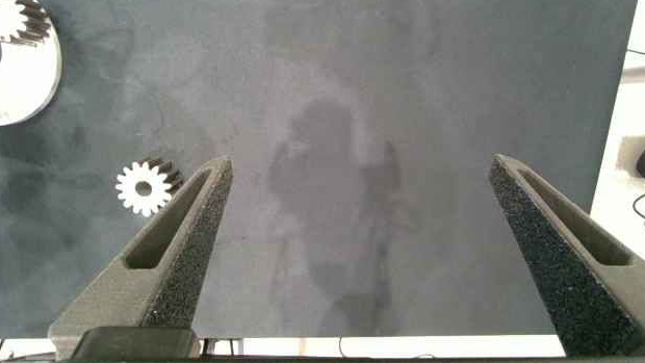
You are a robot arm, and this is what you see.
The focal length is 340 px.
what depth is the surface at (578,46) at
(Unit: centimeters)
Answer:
Roughly 32 centimeters.
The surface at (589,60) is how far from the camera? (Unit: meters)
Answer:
Roughly 0.33 meters.
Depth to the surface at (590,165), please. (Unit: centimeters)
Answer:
Roughly 35 centimeters.
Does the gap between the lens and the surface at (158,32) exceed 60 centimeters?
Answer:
No.
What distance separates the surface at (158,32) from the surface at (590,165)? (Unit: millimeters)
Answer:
Roughly 452 millimeters.
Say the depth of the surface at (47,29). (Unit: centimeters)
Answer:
Roughly 30 centimeters.
